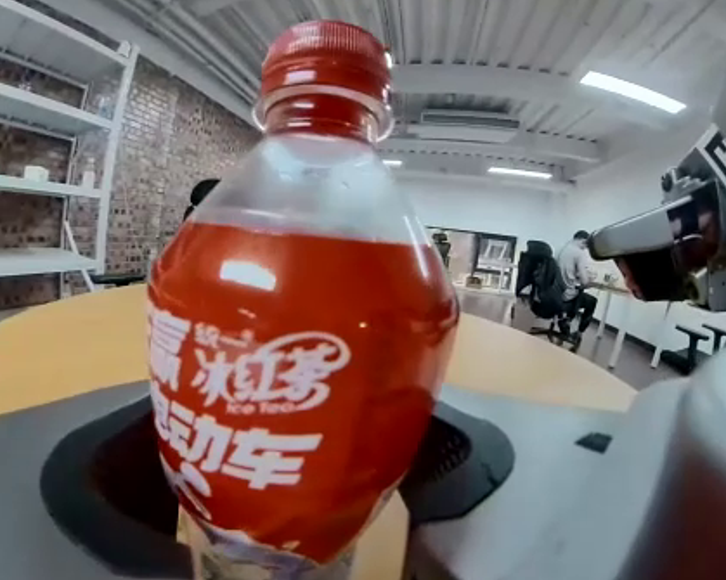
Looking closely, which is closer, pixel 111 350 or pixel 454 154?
pixel 111 350

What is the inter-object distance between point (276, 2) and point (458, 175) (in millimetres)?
4603

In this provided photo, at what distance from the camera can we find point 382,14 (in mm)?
1641

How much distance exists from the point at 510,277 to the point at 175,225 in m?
6.342

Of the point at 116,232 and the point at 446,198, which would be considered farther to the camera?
the point at 446,198

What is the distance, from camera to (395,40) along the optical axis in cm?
201.5

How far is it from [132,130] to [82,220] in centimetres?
89.6

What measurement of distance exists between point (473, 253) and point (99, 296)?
20.890 feet

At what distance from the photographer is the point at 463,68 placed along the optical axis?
2.345 metres

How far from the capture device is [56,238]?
101.4 cm

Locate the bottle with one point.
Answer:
(298, 357)

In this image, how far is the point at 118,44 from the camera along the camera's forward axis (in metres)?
0.915

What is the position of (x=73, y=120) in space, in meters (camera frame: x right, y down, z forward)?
(-1.465, -0.857, 0.648)

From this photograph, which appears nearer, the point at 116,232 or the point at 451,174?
the point at 116,232

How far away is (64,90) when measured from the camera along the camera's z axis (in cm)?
70.4

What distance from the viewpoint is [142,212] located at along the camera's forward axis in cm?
172.3

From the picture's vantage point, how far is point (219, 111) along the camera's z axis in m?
2.317

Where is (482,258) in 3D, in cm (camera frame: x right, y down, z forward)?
(268.3, -63.0, 592.5)
